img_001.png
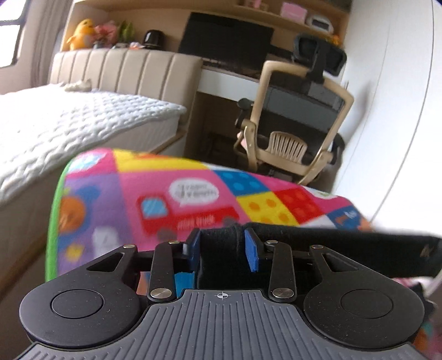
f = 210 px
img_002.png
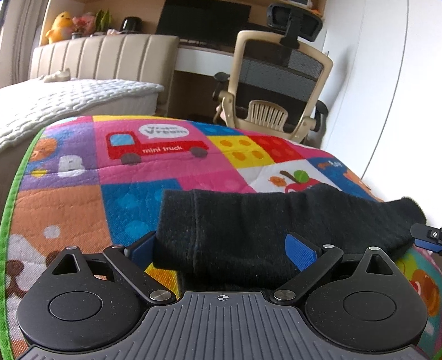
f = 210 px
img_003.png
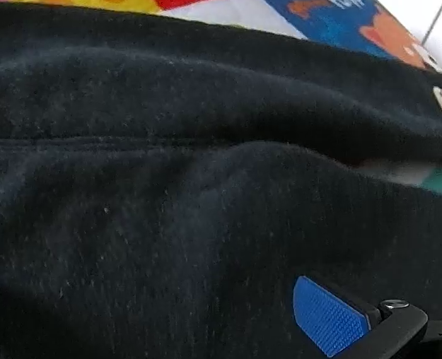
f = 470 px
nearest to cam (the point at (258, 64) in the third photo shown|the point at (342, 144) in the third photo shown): the point at (342, 144) in the third photo shown
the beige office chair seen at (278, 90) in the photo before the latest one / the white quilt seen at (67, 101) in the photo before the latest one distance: 91.5 centimeters
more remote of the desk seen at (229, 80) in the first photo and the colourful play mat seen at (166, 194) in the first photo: the desk
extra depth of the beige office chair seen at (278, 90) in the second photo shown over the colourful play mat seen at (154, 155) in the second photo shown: 67.6 centimeters
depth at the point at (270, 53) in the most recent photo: 29.1 centimeters
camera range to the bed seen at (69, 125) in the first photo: 55.2 centimeters
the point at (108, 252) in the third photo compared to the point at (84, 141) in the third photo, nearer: the point at (108, 252) in the third photo
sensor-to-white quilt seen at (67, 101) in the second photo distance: 54.5 centimeters
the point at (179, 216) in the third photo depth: 18.0 centimeters
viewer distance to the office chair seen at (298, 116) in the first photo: 94.8 centimeters
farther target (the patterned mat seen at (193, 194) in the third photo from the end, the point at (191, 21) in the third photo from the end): the point at (191, 21) in the third photo from the end
